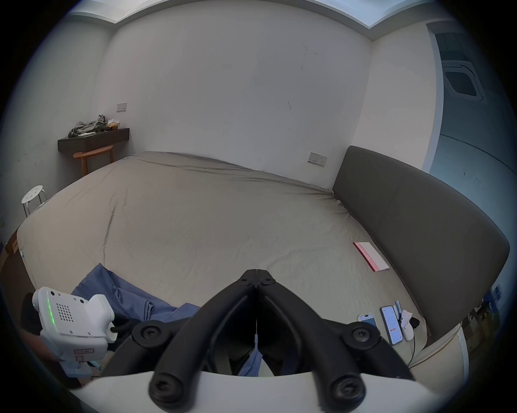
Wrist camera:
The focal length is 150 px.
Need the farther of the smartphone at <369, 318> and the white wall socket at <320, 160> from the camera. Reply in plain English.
The white wall socket sits farther back.
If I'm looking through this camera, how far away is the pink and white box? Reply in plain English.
59.3 cm from the camera.
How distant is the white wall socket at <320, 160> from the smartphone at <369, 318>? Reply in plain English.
roughly 130.9 cm
